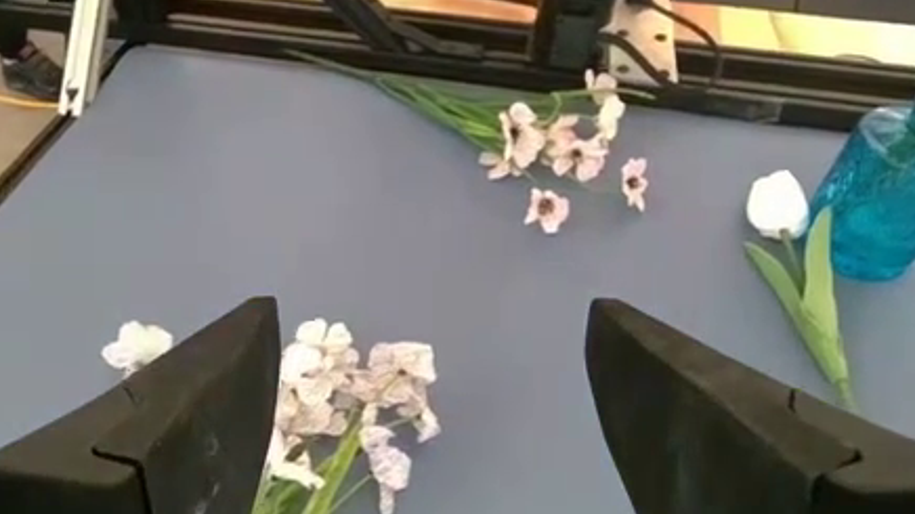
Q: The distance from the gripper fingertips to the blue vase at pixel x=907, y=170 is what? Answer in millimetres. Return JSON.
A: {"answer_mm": 369}
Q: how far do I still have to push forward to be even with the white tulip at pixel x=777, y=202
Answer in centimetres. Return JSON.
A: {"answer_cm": 29.1}
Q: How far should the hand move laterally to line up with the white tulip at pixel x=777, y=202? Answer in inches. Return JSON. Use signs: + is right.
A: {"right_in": 9.2}
